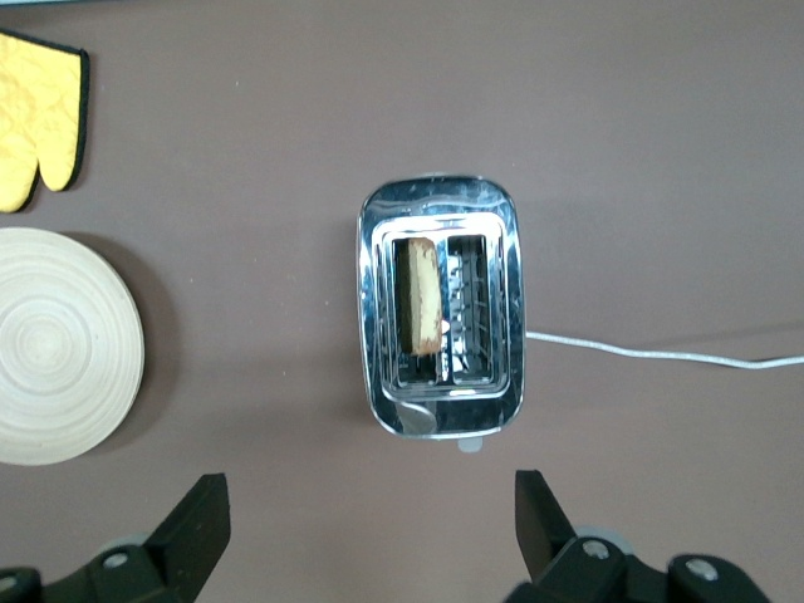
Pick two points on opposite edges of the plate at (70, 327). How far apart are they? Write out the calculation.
Real span ~ 28.6 cm
Opposite edges: (72, 239), (72, 457)
Apparent span = 457 - 239 = 218 px
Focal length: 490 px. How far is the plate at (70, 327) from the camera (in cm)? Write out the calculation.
Depth = focal length * real span / apparent span = 490 * 28.6 / 218 = 64.3 cm
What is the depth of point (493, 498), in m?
0.64
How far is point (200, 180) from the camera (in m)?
0.63
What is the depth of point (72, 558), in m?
0.67
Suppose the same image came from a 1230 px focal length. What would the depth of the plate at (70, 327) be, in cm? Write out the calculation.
Depth = focal length * real span / apparent span = 1230 * 28.6 / 218 = 161.4 cm
